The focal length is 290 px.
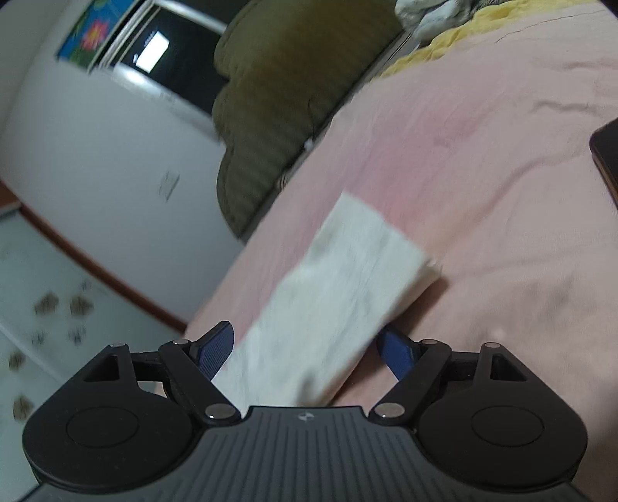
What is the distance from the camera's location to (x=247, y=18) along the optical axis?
45.12 inches

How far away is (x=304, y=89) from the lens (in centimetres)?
134.9

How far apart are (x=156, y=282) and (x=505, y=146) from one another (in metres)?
2.004

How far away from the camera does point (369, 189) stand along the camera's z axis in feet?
1.012

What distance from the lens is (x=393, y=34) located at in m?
1.204

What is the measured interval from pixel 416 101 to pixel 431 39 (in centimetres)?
47.7

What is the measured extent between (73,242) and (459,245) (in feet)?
7.657

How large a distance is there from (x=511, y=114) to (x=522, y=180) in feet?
0.240

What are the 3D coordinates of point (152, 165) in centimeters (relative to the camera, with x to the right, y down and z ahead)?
(-95.3, -57.2, 148.4)

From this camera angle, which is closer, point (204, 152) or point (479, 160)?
point (479, 160)

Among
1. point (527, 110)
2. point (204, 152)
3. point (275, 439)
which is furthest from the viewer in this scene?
point (204, 152)

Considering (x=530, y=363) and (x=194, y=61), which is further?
(x=194, y=61)

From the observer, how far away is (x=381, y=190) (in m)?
0.278

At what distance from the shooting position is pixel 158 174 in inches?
59.34

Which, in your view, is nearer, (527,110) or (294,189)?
(527,110)

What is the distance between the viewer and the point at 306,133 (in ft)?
4.783

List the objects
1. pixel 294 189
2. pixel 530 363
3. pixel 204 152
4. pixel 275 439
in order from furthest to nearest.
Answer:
pixel 204 152
pixel 294 189
pixel 530 363
pixel 275 439

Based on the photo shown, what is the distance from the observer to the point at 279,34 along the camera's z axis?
119.6 cm

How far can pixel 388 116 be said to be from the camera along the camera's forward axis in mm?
395

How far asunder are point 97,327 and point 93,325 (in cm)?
3.3

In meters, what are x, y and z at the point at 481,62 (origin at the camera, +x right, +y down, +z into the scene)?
(0.194, -0.221, 0.217)

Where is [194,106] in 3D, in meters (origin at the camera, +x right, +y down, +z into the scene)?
(-0.679, -0.906, 1.416)

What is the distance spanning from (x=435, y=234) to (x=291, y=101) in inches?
58.44
